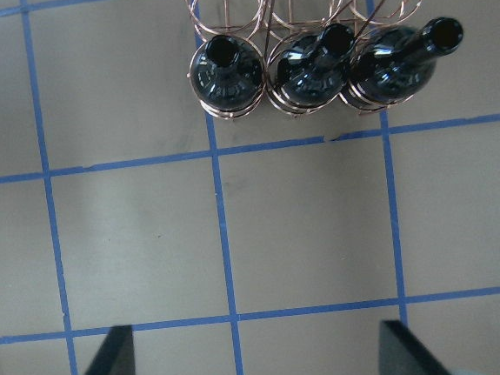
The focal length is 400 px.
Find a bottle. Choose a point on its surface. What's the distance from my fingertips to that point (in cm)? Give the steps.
Where the fingertips would meet: at (254, 332), depth: about 16.0 cm
Bottle: at (392, 66), depth: about 37.9 cm
Ahead = object depth - fingertip depth = 37.9 - 16.0 = 21.9 cm
Right of the fingertips: about 14.6 cm
Down from the fingertips: about -16.8 cm
Straight-line distance = sqrt(ahead^2 + right^2 + down^2) = sqrt(21.9^2 + 14.6^2 + (-16.8)^2) = 31.2 cm
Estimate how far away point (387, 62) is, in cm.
38.3
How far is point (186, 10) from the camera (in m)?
0.56
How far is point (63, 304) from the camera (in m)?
0.59
